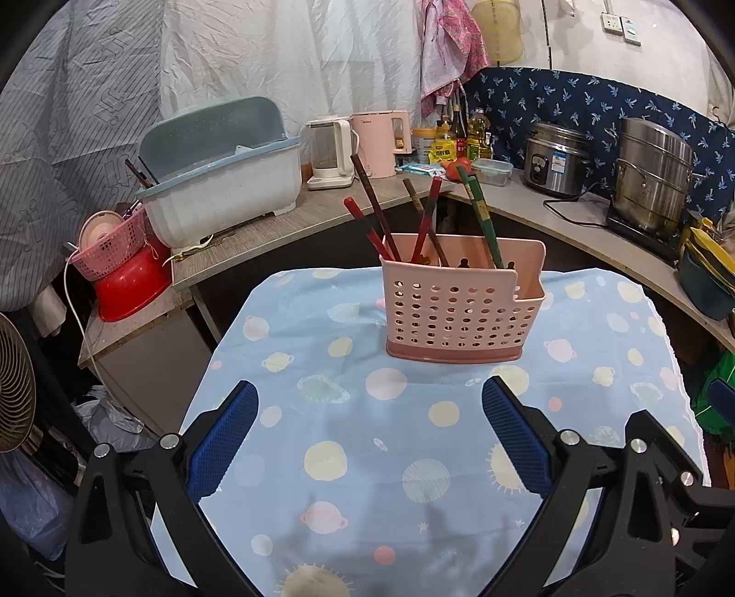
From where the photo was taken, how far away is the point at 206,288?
0.544 metres

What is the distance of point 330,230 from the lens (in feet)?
2.367

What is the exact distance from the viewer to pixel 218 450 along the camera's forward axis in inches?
2.84

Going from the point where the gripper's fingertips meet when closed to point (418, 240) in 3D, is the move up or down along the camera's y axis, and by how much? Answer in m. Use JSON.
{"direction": "up", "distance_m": 0.090}

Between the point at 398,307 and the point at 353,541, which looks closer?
the point at 353,541

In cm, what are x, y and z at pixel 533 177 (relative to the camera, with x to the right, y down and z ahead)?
(58.8, -43.0, 81.6)

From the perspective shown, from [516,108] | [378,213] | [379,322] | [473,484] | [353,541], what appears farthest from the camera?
[516,108]

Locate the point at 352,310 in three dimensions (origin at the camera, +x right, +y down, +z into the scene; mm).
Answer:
(-23, 18, 419)

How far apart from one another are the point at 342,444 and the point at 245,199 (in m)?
0.542

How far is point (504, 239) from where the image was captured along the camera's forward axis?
0.955 ft

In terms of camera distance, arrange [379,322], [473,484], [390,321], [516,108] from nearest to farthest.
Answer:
1. [473,484]
2. [390,321]
3. [379,322]
4. [516,108]

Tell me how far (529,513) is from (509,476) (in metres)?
0.049

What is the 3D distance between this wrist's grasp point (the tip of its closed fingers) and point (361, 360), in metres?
0.231

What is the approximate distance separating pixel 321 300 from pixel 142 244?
54.2 cm

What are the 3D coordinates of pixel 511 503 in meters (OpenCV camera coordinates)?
(0.139, 0.198, 0.193)

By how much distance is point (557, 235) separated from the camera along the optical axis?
23.03 inches

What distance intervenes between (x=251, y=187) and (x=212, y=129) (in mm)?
256

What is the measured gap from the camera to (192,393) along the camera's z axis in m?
0.619

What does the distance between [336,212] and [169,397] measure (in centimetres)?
64.8

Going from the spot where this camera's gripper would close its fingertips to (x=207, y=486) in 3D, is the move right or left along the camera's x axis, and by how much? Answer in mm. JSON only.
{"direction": "left", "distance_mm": 48}

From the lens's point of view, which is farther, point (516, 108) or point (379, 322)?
point (516, 108)

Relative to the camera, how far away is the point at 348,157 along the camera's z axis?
30.10 inches

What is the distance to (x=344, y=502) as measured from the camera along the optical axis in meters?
0.219

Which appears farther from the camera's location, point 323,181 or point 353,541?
point 323,181

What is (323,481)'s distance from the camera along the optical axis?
23.7 cm

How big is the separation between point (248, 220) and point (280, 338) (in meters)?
0.402

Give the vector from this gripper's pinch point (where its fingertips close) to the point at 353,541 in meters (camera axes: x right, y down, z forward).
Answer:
(-0.013, 0.186, 0.055)
